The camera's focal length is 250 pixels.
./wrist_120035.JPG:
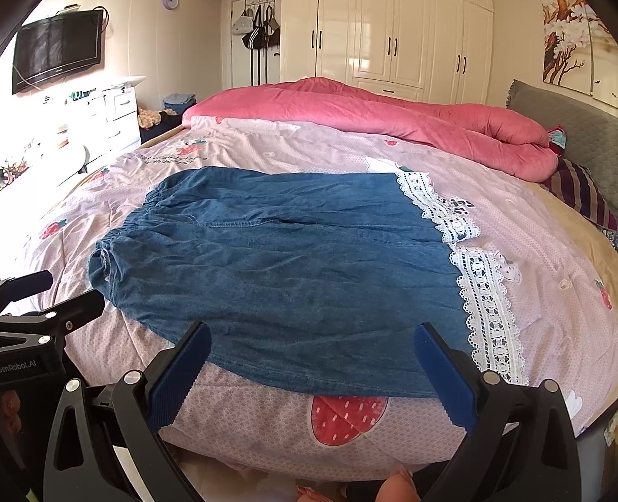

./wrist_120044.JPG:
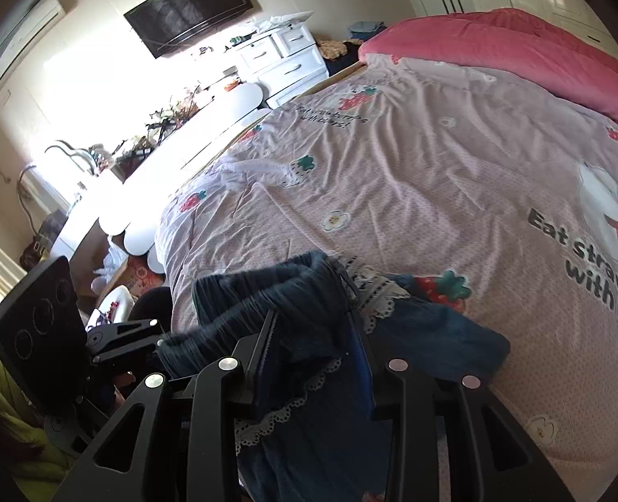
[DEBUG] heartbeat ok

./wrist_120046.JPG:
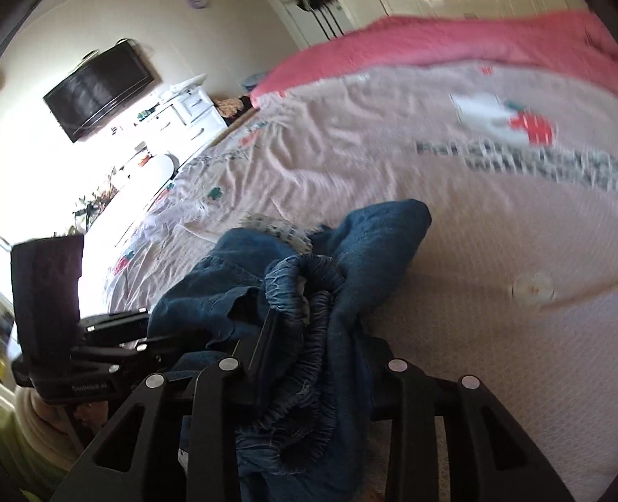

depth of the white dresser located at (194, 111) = 1.364 m
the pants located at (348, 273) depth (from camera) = 0.124 m
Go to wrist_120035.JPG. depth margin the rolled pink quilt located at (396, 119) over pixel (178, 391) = 0.608 m
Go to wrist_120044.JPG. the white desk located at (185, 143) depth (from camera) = 1.154 m
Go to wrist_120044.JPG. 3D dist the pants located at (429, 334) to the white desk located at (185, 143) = 1.419 m
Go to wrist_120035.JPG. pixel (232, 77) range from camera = 2.803 m
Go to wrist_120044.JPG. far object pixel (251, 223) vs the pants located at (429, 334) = Pixel (251, 223)
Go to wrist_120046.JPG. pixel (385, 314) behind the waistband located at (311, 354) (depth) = 0.042 m
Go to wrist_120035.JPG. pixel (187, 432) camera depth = 0.153 m
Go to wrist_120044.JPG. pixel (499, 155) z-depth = 0.233 m
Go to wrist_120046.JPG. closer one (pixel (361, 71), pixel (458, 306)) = Pixel (458, 306)
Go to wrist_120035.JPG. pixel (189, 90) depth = 2.223 m
